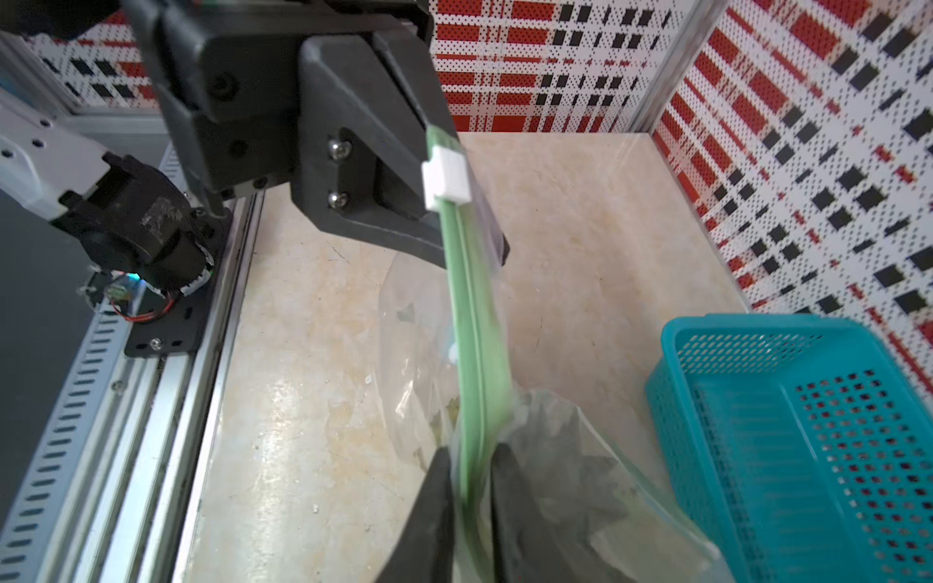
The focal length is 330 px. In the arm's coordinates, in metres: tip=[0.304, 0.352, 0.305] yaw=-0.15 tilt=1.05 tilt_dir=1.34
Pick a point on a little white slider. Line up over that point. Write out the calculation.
Little white slider: pixel (445, 176)
Where the gripper would land: (471, 473)
Offset right in the picture ≈ -0.015 m
Offset up in the picture ≈ 0.065 m
Picture right, in the arm's axes = (cos(yaw), sin(yaw)) = (cos(-0.15), sin(-0.15)) = (0.989, -0.149)
Picture up, in the arm's axes = (-sin(yaw), cos(yaw)) = (0.149, 0.989)
Move = offset right × picture right + offset up × picture up = -0.015 × (0.989, -0.149) + 0.065 × (0.149, 0.989) = (-0.005, 0.067) m
New position = tip + move = (0.304, 0.352) + (-0.005, 0.067) = (0.299, 0.419) m
Length of the move = √((-0.005)² + 0.067²) = 0.067 m
Already lined up (within 0.02 m)? 0.067 ≥ 0.02, so no
